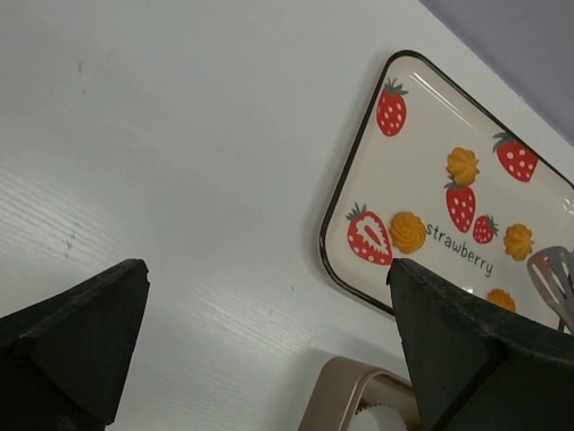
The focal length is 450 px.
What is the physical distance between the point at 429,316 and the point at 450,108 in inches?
17.41

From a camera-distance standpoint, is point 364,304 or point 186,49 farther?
point 364,304

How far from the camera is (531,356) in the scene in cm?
6.6

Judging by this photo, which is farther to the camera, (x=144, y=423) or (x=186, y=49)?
(x=186, y=49)

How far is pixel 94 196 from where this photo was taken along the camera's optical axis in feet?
1.07

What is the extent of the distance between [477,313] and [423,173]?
398 millimetres

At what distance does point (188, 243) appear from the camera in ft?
1.16

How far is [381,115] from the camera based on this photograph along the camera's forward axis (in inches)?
17.88

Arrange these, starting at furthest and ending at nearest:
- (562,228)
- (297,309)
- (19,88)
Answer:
(562,228), (297,309), (19,88)

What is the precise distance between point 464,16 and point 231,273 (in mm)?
397

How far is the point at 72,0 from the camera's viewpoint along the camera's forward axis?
13.14 inches

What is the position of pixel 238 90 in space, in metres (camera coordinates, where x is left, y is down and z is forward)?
(0.043, -0.109, 0.387)

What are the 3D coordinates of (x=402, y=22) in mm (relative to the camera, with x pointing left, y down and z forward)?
(-127, -211, 485)

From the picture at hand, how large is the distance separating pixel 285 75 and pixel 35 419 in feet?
1.22

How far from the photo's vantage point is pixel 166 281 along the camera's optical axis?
0.34 metres

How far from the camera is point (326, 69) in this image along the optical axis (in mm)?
432

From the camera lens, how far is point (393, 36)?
0.48 meters

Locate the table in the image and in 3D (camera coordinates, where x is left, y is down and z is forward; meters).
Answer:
(147, 109), at (0.110, -0.083, 0.350)
